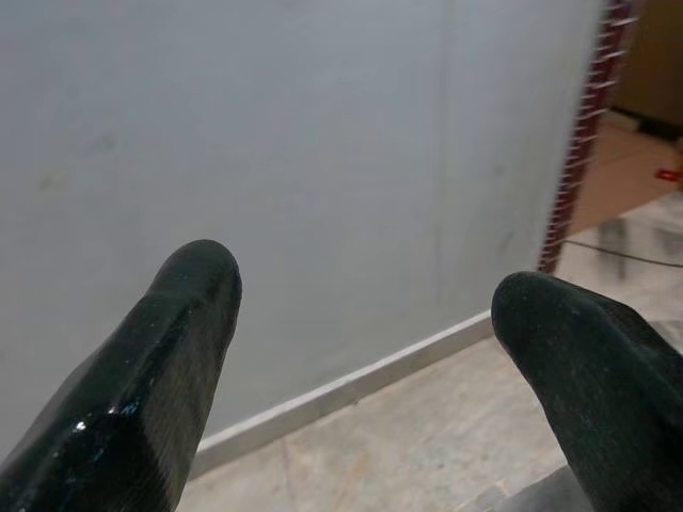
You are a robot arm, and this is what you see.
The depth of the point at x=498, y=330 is 105 millimetres.
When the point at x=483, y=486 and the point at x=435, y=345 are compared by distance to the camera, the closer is the point at x=483, y=486.
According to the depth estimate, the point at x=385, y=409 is 963 millimetres from the camera.
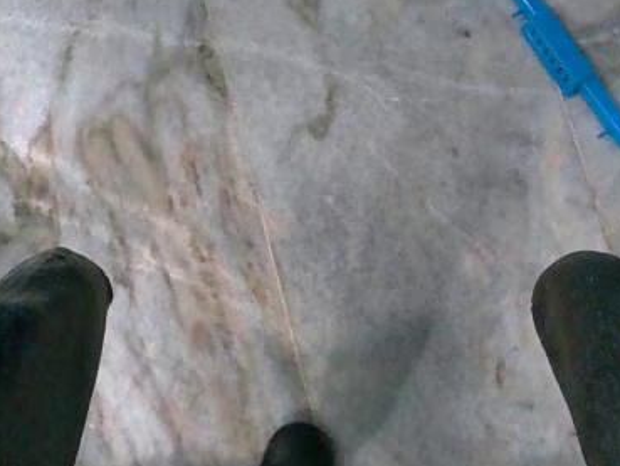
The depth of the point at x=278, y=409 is 653 millimetres.
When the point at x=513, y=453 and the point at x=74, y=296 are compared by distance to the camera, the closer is the point at x=74, y=296.
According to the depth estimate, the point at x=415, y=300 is 659 millimetres from the camera.
